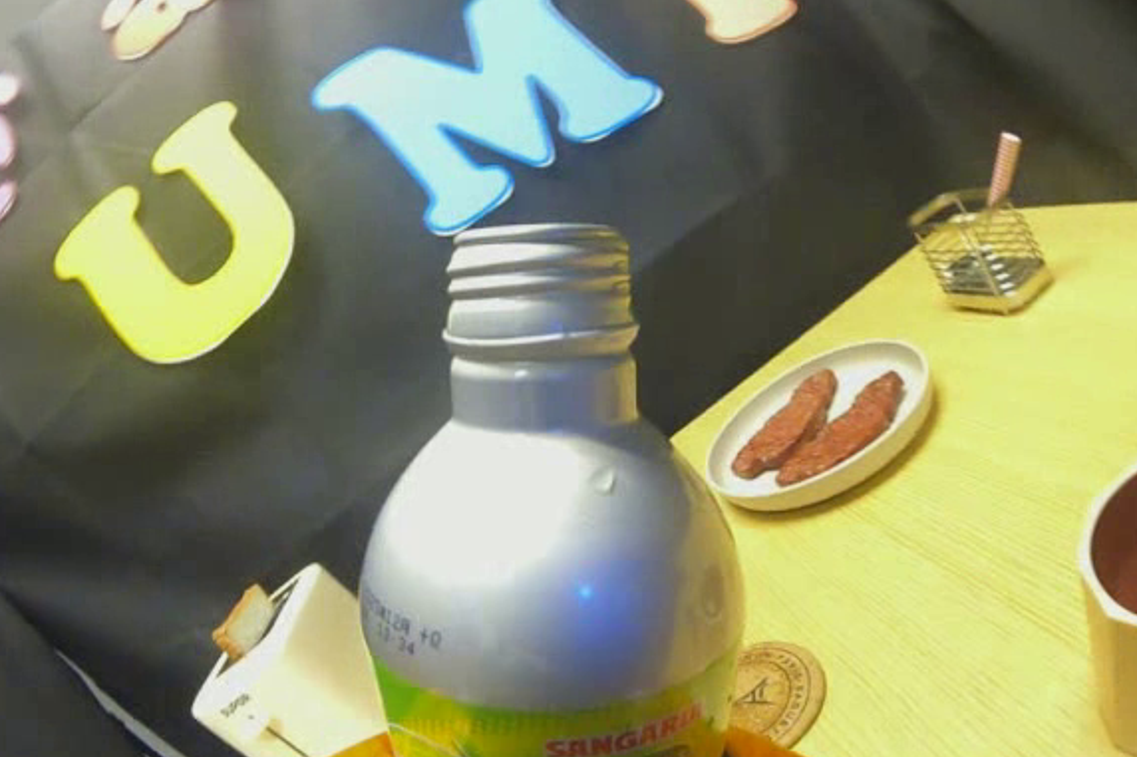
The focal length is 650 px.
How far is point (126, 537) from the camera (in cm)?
68.6
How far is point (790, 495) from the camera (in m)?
0.434
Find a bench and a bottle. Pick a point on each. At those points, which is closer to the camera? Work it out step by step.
Bench: at (1064, 628), depth ≈ 22.5 cm
Bottle: at (553, 610), depth ≈ 8.3 cm
Compare the depths: 8.3 < 22.5
Answer: bottle
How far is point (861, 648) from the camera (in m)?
0.307
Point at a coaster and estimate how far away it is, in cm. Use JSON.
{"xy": [776, 692], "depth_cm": 31.7}
